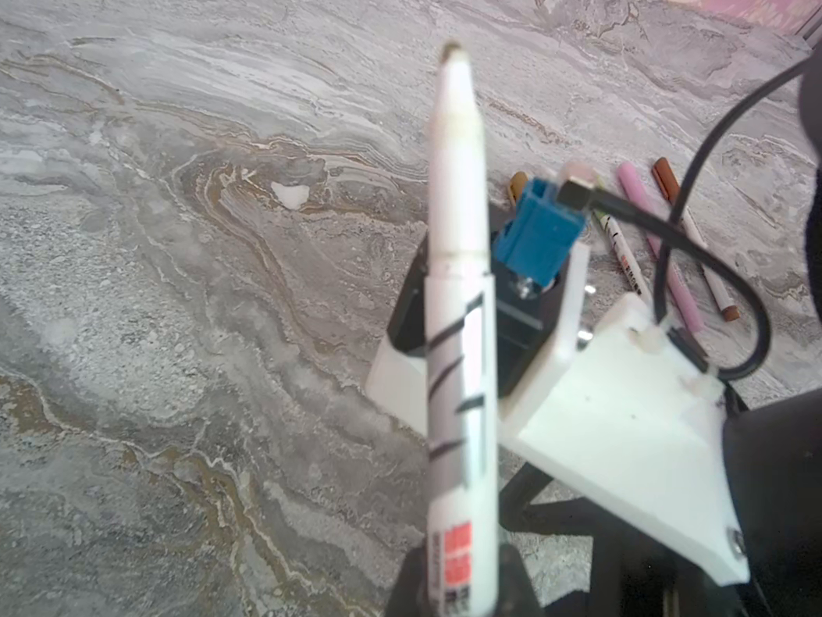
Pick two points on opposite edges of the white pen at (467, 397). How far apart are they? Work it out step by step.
Physical span: about 1.0 cm
Endpoints: (424, 397), (495, 397)
Span in the image = 495 - 424 = 71 px
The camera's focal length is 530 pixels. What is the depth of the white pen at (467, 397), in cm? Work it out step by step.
Distance = focal length * physical span / span in the image = 530 * 1.0 / 71 = 7.5 cm
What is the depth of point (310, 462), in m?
0.236
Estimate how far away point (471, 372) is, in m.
0.073
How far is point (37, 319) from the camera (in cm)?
22.6
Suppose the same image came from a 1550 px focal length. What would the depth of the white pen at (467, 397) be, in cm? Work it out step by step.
Distance = focal length * physical span / span in the image = 1550 * 1.0 / 71 = 21.8 cm
